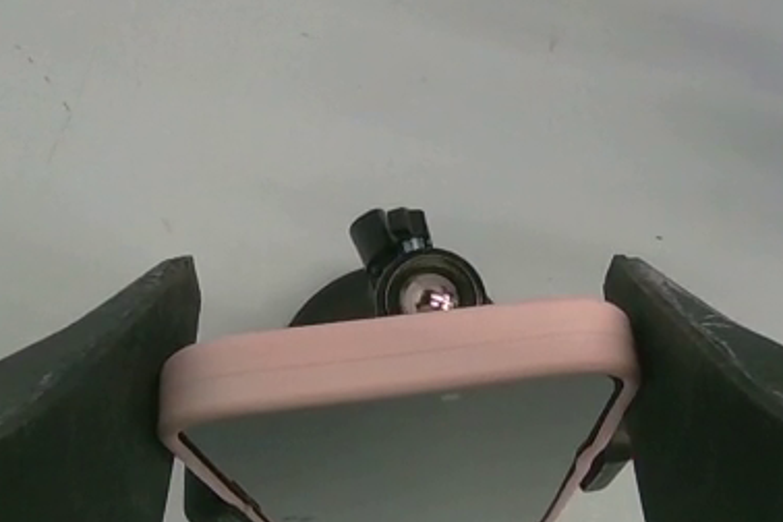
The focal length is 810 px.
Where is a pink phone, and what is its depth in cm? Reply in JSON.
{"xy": [419, 429], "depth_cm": 13.2}
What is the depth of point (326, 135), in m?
0.41
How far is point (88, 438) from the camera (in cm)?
9.2
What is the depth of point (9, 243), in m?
0.38
